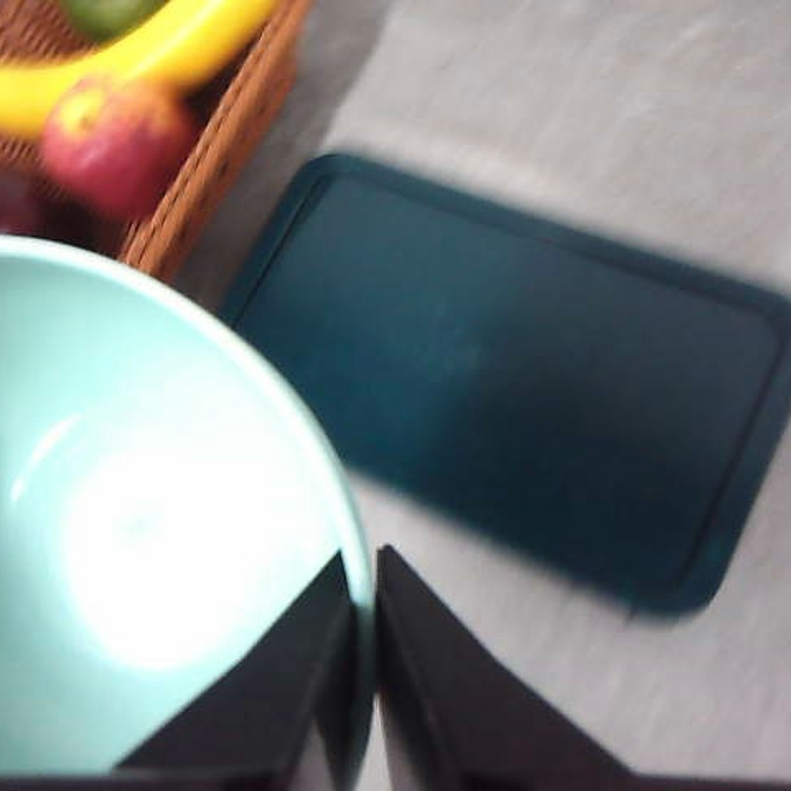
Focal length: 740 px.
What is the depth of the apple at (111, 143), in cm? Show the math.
Physical span ≈ 6.6 cm
Endpoints: (77, 198), (150, 84)
Span in the image = √((150 − 77)² + (198 − 84)²) = 135 px
Depth = focal length × physical span ÷ span in the image = 740 × 6.6 ÷ 135 = 36.2 cm
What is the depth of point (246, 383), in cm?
13.5
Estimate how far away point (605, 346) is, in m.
0.346
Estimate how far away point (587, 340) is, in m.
0.348
